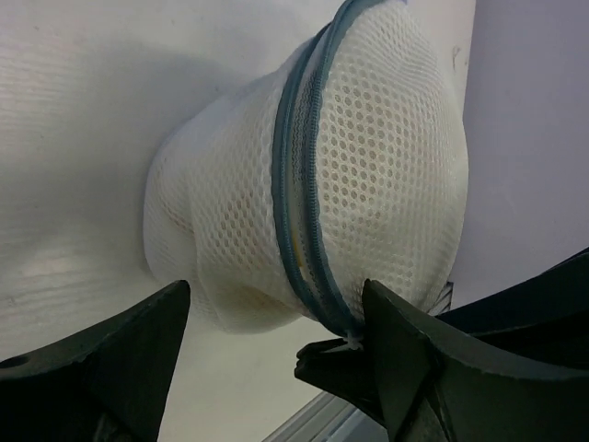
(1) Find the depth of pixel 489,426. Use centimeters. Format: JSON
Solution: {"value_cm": 5.9}
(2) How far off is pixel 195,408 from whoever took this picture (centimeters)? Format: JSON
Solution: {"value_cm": 25.6}
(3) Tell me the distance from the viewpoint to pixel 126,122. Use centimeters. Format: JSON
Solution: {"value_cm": 18.9}
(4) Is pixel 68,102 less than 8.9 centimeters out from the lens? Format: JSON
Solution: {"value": false}
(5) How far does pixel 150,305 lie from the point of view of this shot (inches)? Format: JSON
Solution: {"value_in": 4.3}
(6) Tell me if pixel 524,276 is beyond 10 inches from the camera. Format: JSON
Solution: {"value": true}
